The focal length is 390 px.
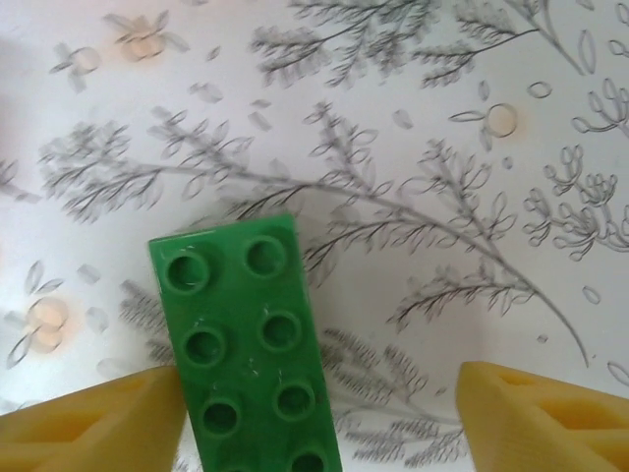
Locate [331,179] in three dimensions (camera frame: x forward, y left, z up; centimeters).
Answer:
(10.2, -0.4, 1.5)

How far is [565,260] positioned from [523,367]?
0.034 m

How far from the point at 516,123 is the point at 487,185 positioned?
19 mm

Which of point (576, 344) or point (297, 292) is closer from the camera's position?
point (297, 292)

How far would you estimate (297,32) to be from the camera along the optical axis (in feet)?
0.318

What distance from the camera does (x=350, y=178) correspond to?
0.102 meters

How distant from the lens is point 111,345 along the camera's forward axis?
0.100 m

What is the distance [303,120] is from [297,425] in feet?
0.244

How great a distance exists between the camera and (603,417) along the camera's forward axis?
0.221ft

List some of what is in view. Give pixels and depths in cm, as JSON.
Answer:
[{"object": "long green brick", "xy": [251, 349], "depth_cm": 8.4}]

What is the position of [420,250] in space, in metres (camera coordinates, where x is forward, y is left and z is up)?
(0.106, -0.028, -0.004)

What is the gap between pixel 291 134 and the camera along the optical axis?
99mm

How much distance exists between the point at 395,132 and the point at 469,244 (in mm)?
37

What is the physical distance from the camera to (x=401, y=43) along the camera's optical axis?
0.328 ft

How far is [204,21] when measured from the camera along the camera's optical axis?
9.4 cm

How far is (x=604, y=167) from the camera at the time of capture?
109mm

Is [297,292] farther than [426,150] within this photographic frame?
No
